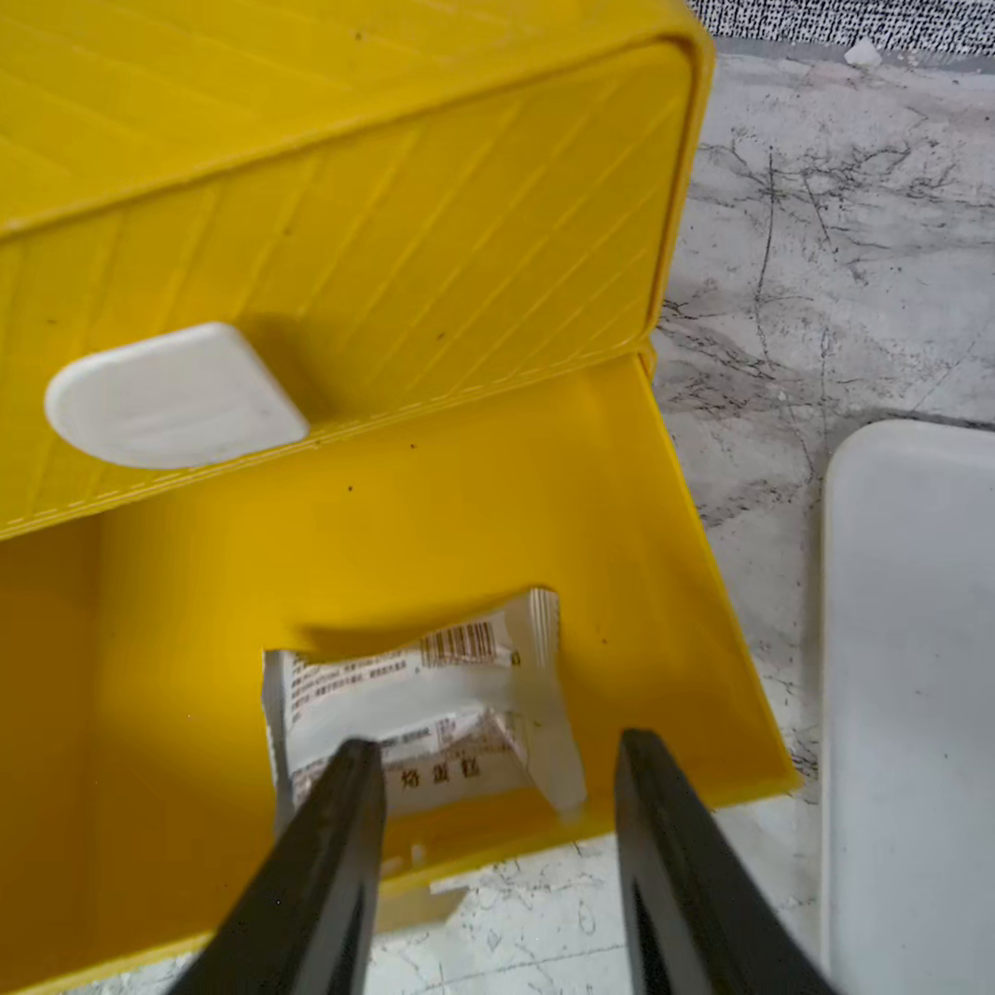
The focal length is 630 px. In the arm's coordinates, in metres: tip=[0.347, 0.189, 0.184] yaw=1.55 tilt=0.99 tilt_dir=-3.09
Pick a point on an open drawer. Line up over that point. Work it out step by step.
Open drawer: at (88, 748)
Going straight down, the gripper lands at: (549, 795)
Error right in the picture ≈ -0.131 m
Error up in the picture ≈ 0.010 m
Picture right, in the arm's axes = (cos(yaw), sin(yaw)) = (cos(1.55), sin(1.55)) = (0.021, 1.000)
Picture up, in the arm's axes = (-sin(yaw), cos(yaw)) = (-1.000, 0.021)
Move = error right × picture right + error up × picture up = -0.131 × (0.021, 1.000) + 0.010 × (-1.000, 0.021) = (-0.013, -0.131) m
Goal = tip + move = (0.347, 0.189) + (-0.013, -0.131) = (0.334, 0.058) m
Distance to move = √((-0.013)² + (-0.131)²) = 0.132 m
Lined up to begin with (within 0.02 m)? 0.132 ≥ 0.02, so no
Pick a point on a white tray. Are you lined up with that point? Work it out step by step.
White tray: at (980, 604)
Going straight down, the gripper lands at: (549, 795)
Error right in the picture ≈ 0.177 m
Error up in the picture ≈ 0.064 m
Picture right, in the arm's axes = (cos(yaw), sin(yaw)) = (cos(1.55), sin(1.55)) = (0.021, 1.000)
Picture up, in the arm's axes = (-sin(yaw), cos(yaw)) = (-1.000, 0.021)
Move = error right × picture right + error up × picture up = 0.177 × (0.021, 1.000) + 0.064 × (-1.000, 0.021) = (-0.060, 0.178) m
Goal = tip + move = (0.347, 0.189) + (-0.060, 0.178) = (0.287, 0.367) m
Distance to move = √((-0.060)² + 0.178²) = 0.188 m
Lined up (within 0.02 m)? 0.188 ≥ 0.02, so no
